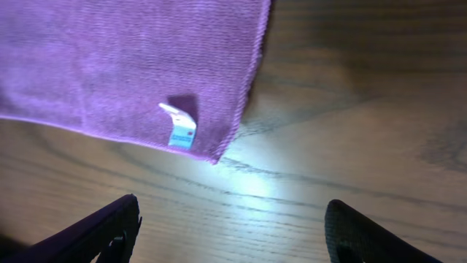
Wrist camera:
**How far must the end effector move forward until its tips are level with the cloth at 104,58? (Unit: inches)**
Close to 4in.

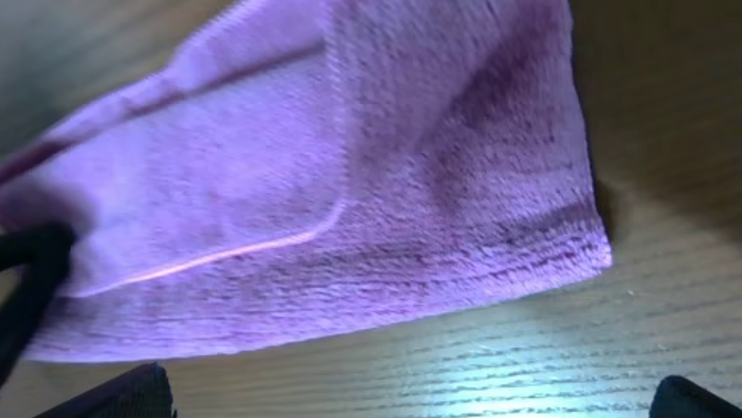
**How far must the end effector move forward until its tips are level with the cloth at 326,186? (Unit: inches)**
Close to 4in.

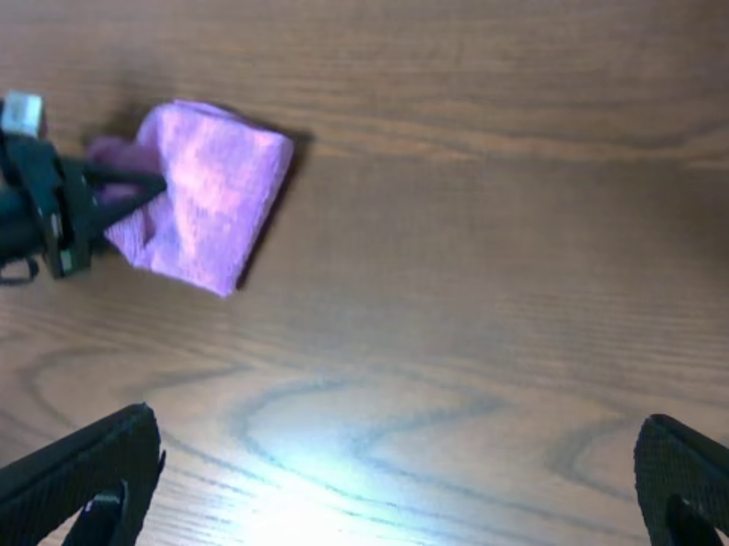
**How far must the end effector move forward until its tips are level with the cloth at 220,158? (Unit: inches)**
Close to 13in.

